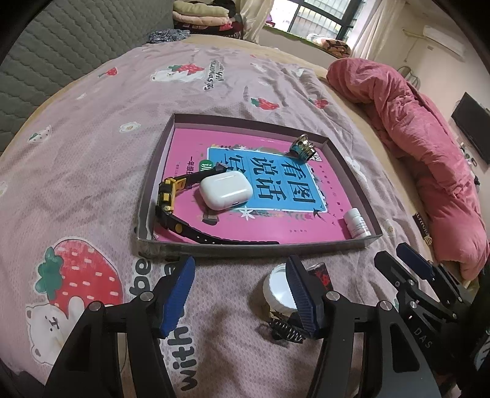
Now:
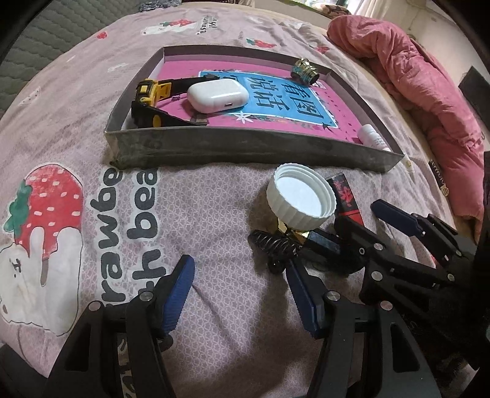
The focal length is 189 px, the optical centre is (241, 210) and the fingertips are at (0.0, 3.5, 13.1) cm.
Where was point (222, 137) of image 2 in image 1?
[232, 250]
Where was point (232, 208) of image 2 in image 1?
[237, 295]
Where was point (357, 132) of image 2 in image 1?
[343, 214]
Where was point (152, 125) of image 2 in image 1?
[175, 231]
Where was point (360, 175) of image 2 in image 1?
[339, 258]
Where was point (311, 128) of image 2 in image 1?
[303, 218]
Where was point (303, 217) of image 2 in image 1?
[287, 309]
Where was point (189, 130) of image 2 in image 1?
[206, 247]
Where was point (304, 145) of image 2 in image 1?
[293, 248]
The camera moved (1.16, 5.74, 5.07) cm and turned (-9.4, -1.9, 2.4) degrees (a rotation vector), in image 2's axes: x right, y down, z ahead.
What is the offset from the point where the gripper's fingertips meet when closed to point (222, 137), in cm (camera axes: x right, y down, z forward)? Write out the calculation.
Match in image 1: (232, 250)
Lens distortion: small
Without the rotation = (232, 250) rotated by (9.4, 1.9, -2.4) degrees = (239, 219)
Disparity in y = 219 - 137 = 82 px
Pixels from centre = 219 - 210 = 9 px
Depth = (focal length · move down - pixels from centre · move ahead) / disparity = (189 · 5.74 - 9 · 5.07) / 82 = (1084.86 - 45.63) / 82 = 1039.23 / 82 = 12.7 cm
Right of the camera ≈ -1.4 cm
Down from the camera ≈ -5.2 cm
Offset = (right, down, depth) - fingertips = (-1.4, -5.2, 12.7) - (0.0, 3.5, 13.1) = (-1.4, -8.7, -0.4) cm
Between the fingers? no
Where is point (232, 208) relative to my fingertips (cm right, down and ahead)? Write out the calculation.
Match in image 1: (237, 295)
Lens distortion: too large to triangulate
Depth by eye ≈ 13.5 cm
Right of the camera = (x - centre x) · depth / focal length = (232 - 241) · 13.5 / 189 = -0.6 cm
Down from the camera = (y - centre y) · depth / focal length = (208 - 210) · 13.5 / 189 = -0.1 cm
Offset = (right, down, depth) - fingertips = (-0.6, -0.1, 13.5) - (0.0, 3.5, 13.1) = (-0.6, -3.6, 0.4) cm
Between the fingers? no
